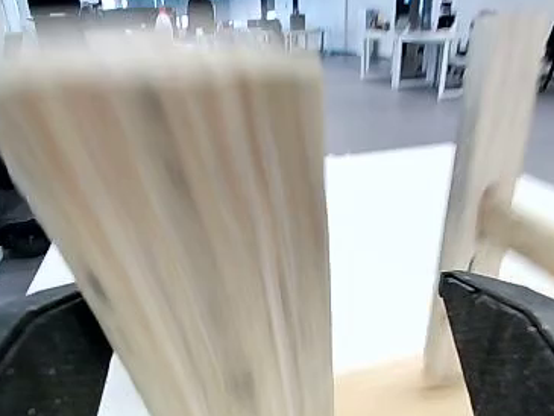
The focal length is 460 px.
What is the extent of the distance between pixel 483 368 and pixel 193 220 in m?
0.058

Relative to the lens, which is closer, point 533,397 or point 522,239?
point 533,397

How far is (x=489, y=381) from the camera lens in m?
0.077

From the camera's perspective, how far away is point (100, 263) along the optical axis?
0.063 metres

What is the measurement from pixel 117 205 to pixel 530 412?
0.210ft

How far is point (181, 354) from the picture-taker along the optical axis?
0.072m

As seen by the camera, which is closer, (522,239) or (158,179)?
(158,179)

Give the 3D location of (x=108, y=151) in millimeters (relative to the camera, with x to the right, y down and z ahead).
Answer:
(-21, -7, 58)

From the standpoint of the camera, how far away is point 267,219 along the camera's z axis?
6.6 centimetres

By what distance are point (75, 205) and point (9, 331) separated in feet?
0.072

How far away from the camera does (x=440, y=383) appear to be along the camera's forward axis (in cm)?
28.8

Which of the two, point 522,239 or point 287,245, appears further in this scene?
point 522,239

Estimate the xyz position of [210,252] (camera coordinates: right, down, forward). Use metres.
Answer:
(-0.010, 0.006, 0.065)

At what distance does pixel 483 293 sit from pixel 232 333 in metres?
0.046

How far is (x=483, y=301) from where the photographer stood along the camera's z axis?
81mm

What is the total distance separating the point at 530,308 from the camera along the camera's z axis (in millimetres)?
70

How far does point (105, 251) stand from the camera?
2.45 inches

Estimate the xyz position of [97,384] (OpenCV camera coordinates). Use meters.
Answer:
(-0.034, 0.033, 0.083)

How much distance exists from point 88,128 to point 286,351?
0.046m

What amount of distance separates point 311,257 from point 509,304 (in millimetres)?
33

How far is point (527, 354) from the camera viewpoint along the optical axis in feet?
0.216
